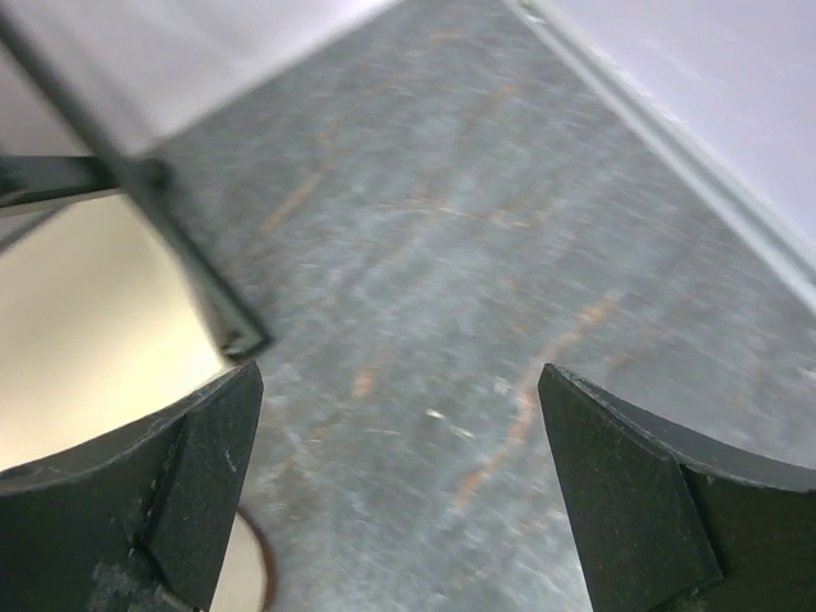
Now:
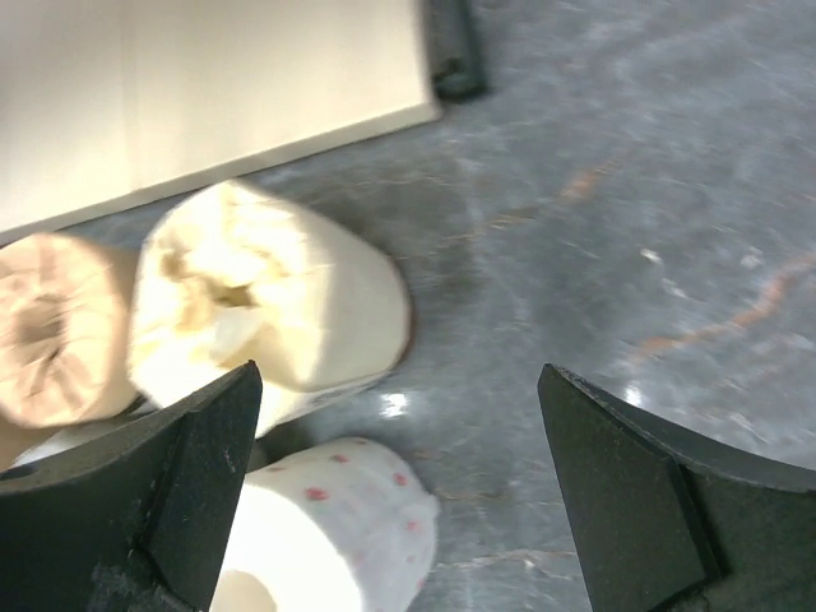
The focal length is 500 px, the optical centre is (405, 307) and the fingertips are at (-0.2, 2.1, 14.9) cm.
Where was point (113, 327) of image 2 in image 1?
out of view
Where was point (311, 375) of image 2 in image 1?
out of view
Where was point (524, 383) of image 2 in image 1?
[383, 568]
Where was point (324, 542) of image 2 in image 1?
out of view
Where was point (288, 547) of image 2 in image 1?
out of view
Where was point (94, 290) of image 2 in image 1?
out of view
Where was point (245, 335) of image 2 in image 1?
out of view
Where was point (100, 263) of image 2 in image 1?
out of view
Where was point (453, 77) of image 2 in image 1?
[237, 341]
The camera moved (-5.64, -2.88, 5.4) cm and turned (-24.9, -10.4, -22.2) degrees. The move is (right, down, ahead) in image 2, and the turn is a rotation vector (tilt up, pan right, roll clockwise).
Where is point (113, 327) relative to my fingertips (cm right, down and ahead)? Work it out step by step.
Same point in image 1: out of view, so can't triangulate
Depth by eye ≈ 25.7 cm
Right of the camera ≈ -15.2 cm
Down from the camera ≈ 1.1 cm
From the fingertips = (right, down, depth) - fingertips = (-15.2, 1.1, 25.7) - (-0.2, 2.1, 14.9) = (-15.0, -1.0, 10.8) cm
Between the fingers? no
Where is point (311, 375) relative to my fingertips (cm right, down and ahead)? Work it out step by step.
Same point in image 1: out of view, so can't triangulate
Depth by eye ≈ 21.8 cm
Right of the camera = (x - centre x) · depth / focal length = (311 - 405) · 21.8 / 500 = -4.1 cm
Down from the camera = (y - centre y) · depth / focal length = (375 - 307) · 21.8 / 500 = 3.0 cm
From the fingertips = (right, down, depth) - fingertips = (-4.1, 3.0, 21.8) - (-0.2, 2.1, 14.9) = (-3.9, 0.9, 6.9) cm
Between the fingers? no
